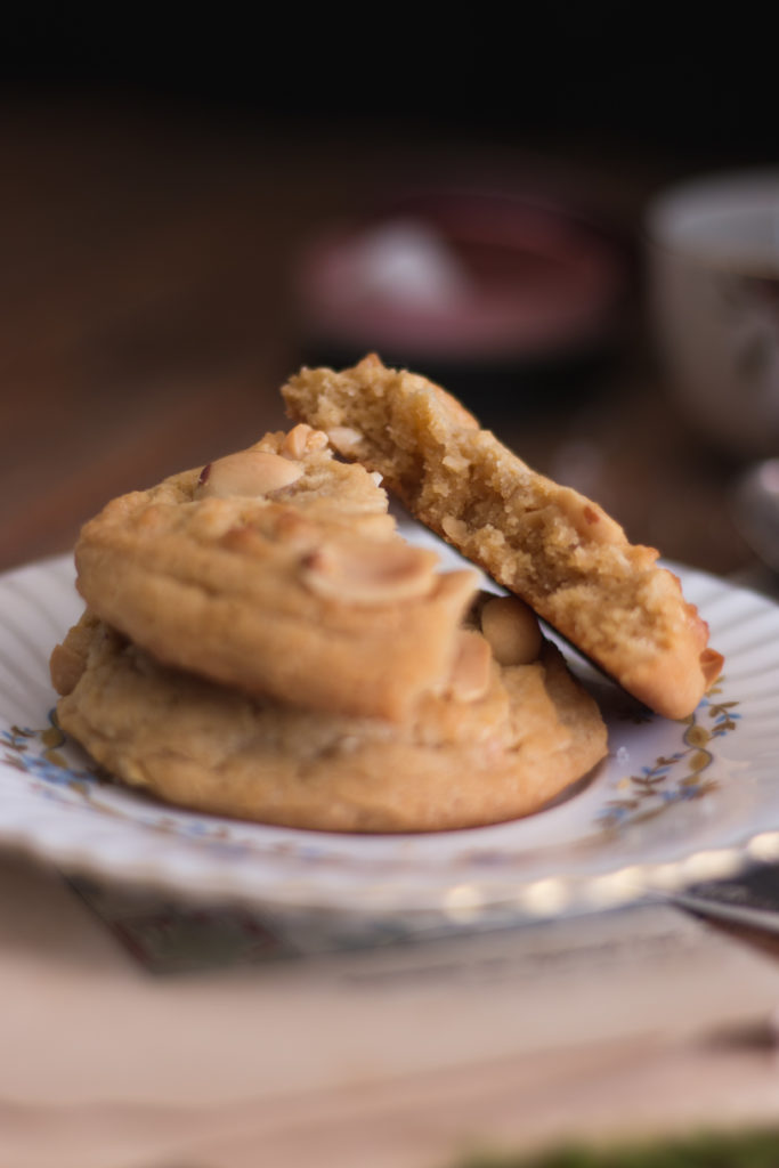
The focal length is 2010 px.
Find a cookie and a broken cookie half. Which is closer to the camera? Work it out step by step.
Cookie: at (337, 757), depth ~ 27.2 cm
Broken cookie half: at (517, 527), depth ~ 30.2 cm
Comparison: 27.2 < 30.2
Closer to the camera: cookie
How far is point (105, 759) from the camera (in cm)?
27.9
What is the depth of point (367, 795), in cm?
27.0
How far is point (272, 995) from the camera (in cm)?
26.1
